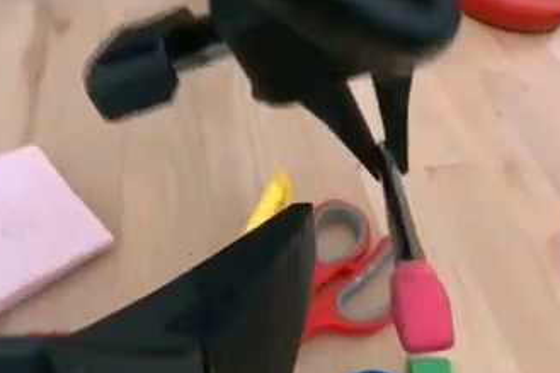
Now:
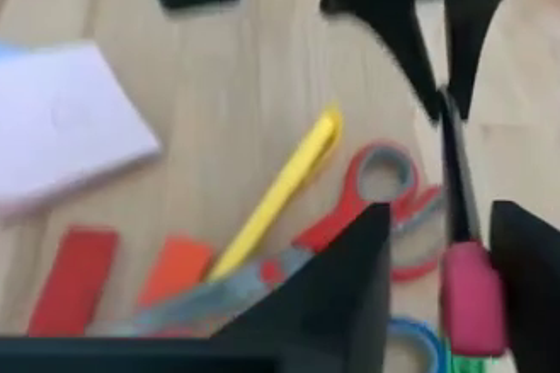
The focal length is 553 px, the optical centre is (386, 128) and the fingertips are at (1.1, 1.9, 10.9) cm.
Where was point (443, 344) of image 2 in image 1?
out of view
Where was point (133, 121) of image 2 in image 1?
[83, 218]
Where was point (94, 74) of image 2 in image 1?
[38, 176]
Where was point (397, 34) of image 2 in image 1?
[327, 108]
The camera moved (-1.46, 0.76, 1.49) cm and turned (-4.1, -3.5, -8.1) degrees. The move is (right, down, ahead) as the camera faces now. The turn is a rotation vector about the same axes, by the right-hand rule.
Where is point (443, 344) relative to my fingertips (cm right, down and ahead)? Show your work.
Match in image 1: out of view, so can't triangulate
Depth: about 24.9 cm
Right of the camera = (x - centre x) * depth / focal length = (443 - 386) * 24.9 / 553 = 2.6 cm
Down from the camera = (y - centre y) * depth / focal length = (344 - 128) * 24.9 / 553 = 9.7 cm
From the fingertips = (right, down, depth) - fingertips = (2.6, 9.7, 24.9) - (1.1, 1.9, 10.9) = (1.5, 7.8, 14.0) cm
Between the fingers? no
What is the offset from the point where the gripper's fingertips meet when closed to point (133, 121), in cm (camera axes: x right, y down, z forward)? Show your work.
Match in image 1: (83, 218)
Lens distortion: small
Without the rotation = (83, 218) rotated by (4.1, 3.5, 8.1) degrees = (121, 136)
Shift in y = 136 - 121 = 15 px
Pixels from centre = 136 - 128 = 8 px
Depth = (focal length * move down - pixels from centre * move ahead) / shift = (553 * 0.76 - 8 * 1.49) / 15 = (420.28 - 11.92) / 15 = 408.36 / 15 = 27.2 cm
Right of the camera = (x - centre x) * depth / focal length = (133 - 386) * 27.2 / 553 = -12.4 cm
Down from the camera = (y - centre y) * depth / focal length = (121 - 128) * 27.2 / 553 = -0.3 cm
From the fingertips = (right, down, depth) - fingertips = (-12.4, -0.3, 27.2) - (1.1, 1.9, 10.9) = (-13.5, -2.2, 16.3) cm
Between the fingers? no
